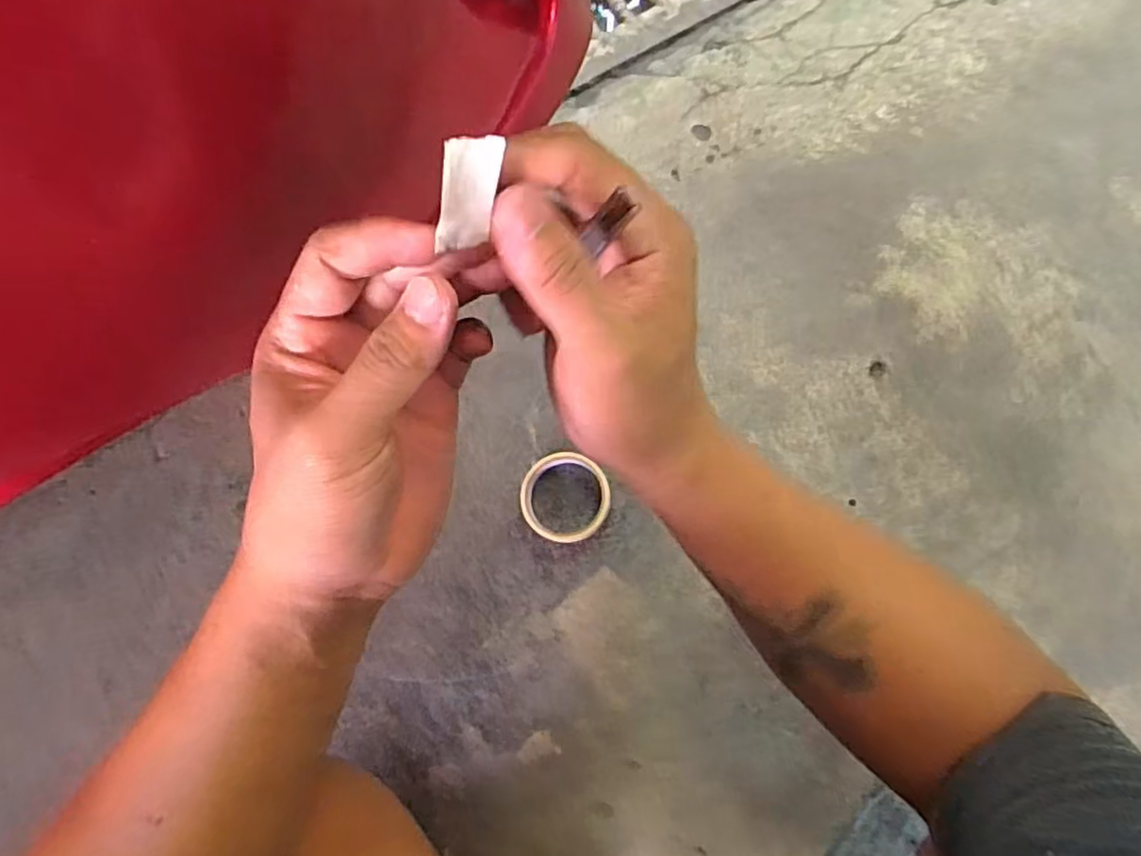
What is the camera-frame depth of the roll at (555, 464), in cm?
71.2
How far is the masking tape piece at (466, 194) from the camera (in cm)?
21.9
